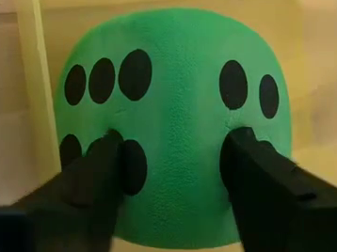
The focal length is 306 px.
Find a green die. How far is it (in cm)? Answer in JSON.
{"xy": [172, 123], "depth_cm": 9.1}
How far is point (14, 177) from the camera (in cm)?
14.8
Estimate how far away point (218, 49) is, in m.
0.10
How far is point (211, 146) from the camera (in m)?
0.09
